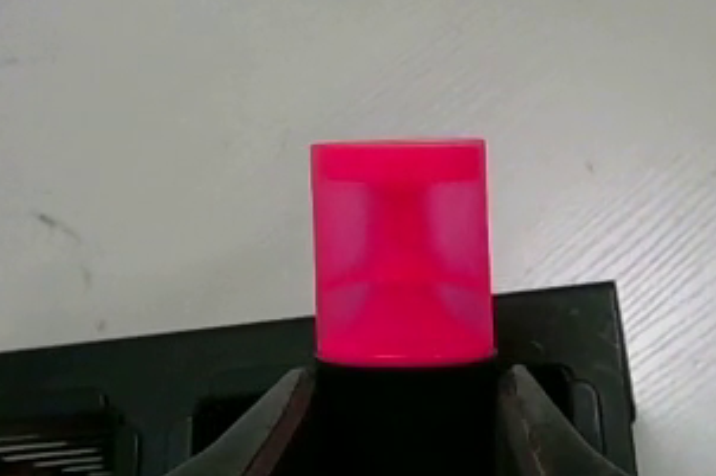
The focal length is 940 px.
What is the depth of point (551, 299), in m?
0.177
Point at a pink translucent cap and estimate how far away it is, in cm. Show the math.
Position in the image: (401, 204)
Edges: (399, 142), (406, 364)
Size in pixels = sqrt((406 - 399)**2 + (364 - 142)**2) = 222 px
Physical size ~ 3.1 cm
Depth = focal length * physical size / size in pixels = 940 * 3.1 / 222 = 13.1 cm
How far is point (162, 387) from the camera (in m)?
0.188
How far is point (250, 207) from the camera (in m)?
0.349
